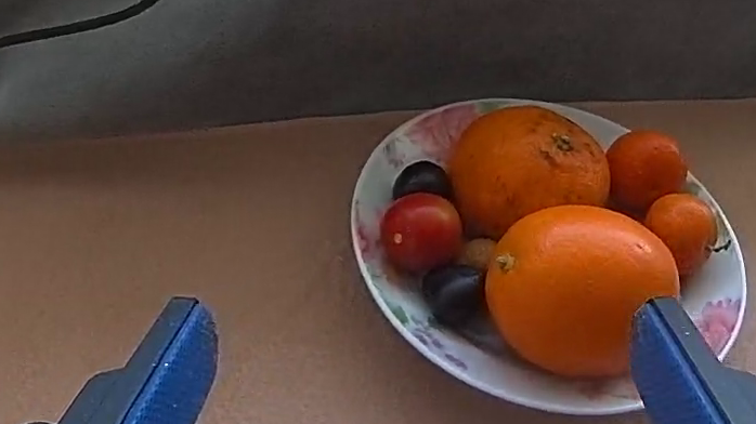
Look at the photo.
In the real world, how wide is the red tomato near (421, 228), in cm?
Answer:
I'd put it at 3.2 cm.
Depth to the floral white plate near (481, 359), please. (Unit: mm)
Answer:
236 mm, roughly.
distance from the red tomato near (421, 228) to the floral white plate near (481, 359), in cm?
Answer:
About 5.5 cm.
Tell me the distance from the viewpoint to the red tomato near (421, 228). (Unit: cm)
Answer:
25.4 cm or so.
